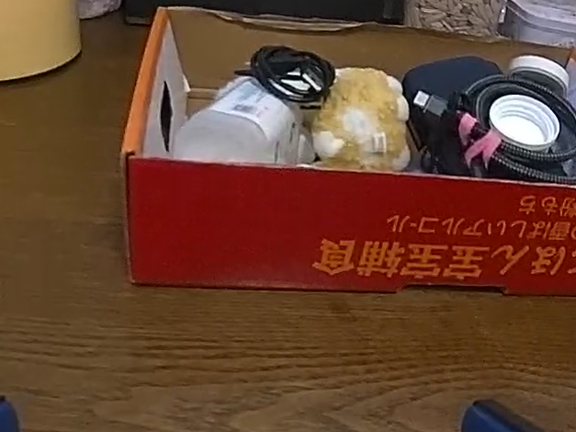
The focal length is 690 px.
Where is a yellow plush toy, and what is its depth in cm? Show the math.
Position in the image: (359, 129)
Edge pixels: (312, 119), (407, 119)
Apparent size = 407 - 312 = 95 px
Actual size ≈ 5.4 cm
Distance from the camera = focal length * actual size / apparent size = 690 * 5.4 / 95 = 39.2 cm
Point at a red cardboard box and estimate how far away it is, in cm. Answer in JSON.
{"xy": [201, 223], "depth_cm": 30.3}
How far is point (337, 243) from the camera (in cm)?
31.1
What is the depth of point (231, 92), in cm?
36.5
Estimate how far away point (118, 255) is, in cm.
34.6
